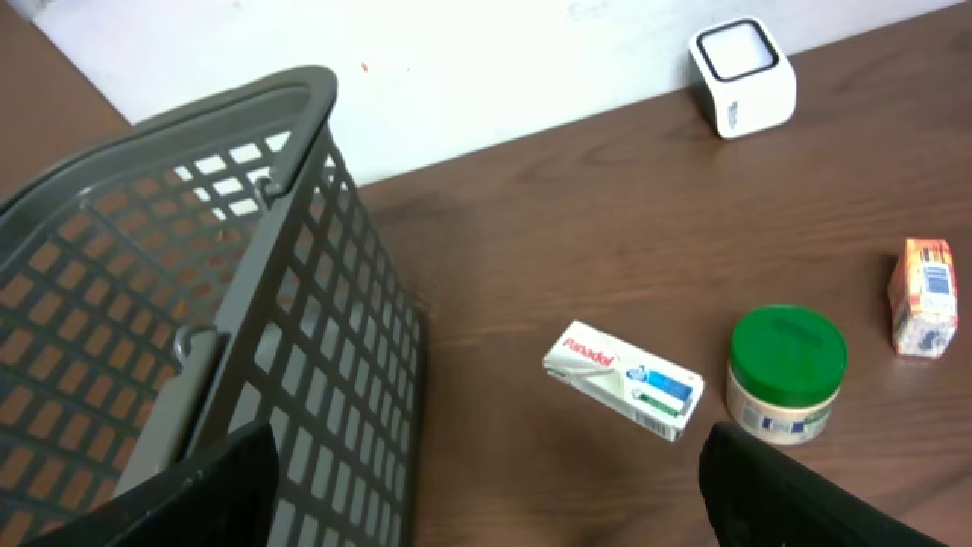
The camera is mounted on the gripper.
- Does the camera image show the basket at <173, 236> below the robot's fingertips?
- no
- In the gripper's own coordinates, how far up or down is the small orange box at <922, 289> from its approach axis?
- 0.088 m down
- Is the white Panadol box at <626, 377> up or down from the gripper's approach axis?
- down
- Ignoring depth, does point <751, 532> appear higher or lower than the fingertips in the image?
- lower
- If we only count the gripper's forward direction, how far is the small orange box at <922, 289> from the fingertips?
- 0.232 m
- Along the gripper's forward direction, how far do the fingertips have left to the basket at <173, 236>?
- 0.337 m
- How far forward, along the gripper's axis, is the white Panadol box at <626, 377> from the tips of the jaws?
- 0.244 m
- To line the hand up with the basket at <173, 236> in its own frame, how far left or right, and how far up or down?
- 0.283 m left and 0.091 m down
